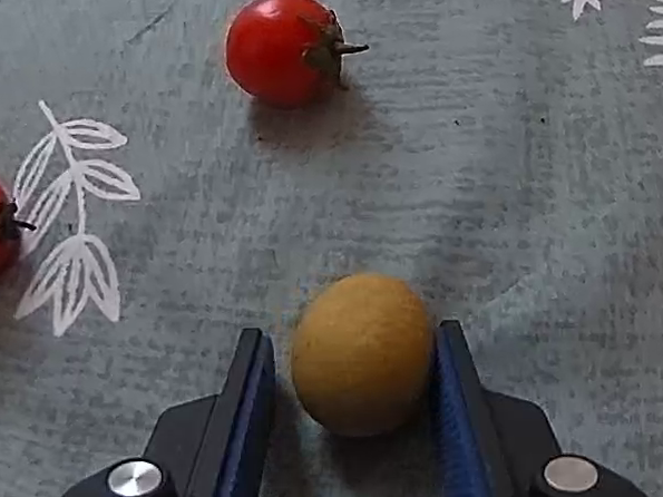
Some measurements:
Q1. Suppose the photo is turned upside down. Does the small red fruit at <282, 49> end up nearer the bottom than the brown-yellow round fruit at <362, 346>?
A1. Yes.

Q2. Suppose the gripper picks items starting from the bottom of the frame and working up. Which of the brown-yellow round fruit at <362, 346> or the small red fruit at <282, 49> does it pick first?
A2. The brown-yellow round fruit.

